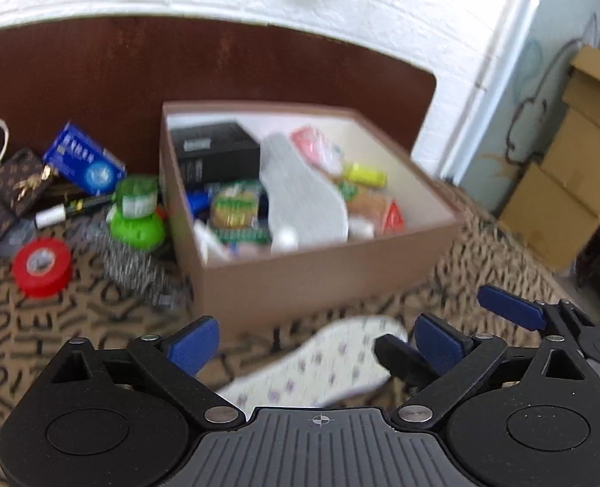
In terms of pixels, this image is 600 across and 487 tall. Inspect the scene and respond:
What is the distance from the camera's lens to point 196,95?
0.38 m

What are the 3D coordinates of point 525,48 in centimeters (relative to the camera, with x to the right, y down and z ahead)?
(59.0, -52.0, 60.5)

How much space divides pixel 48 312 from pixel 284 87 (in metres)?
0.40

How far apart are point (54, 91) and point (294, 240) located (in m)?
0.34

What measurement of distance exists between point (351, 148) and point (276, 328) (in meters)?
0.32

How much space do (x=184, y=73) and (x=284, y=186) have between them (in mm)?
196

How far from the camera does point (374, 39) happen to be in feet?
1.53

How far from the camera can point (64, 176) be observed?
336 mm

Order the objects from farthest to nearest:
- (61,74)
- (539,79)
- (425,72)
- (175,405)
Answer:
(539,79), (425,72), (61,74), (175,405)

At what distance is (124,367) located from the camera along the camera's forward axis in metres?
0.08

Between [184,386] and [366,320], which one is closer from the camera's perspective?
[184,386]

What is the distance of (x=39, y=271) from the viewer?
257 millimetres

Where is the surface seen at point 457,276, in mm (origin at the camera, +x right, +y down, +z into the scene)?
(230, 50, 445)

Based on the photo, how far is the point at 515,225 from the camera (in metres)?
1.09

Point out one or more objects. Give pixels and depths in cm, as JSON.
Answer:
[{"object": "grey insole", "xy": [300, 191], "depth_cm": 33.8}, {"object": "red tape roll", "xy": [41, 266], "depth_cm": 26.4}, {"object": "brown cardboard box", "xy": [305, 280], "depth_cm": 26.8}, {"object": "white patterned insole", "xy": [327, 364], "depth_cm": 29.5}, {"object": "black carton", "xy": [212, 152], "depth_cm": 32.9}, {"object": "steel scrubber", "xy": [132, 262], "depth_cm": 28.2}]

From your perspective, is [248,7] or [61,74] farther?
[248,7]

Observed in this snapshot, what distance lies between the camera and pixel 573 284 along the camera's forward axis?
1.47 meters

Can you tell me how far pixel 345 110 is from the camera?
0.48m
